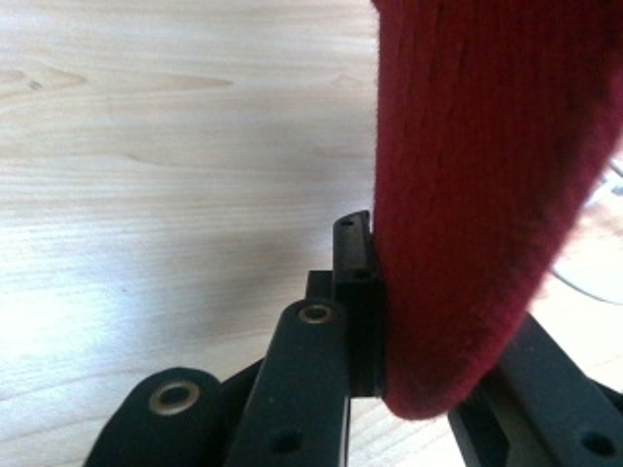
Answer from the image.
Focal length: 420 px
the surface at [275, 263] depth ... 185 millimeters
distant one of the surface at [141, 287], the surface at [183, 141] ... The surface at [183, 141]
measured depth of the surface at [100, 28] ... 232 millimeters
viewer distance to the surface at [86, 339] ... 151 millimeters
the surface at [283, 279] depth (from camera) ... 181 millimeters
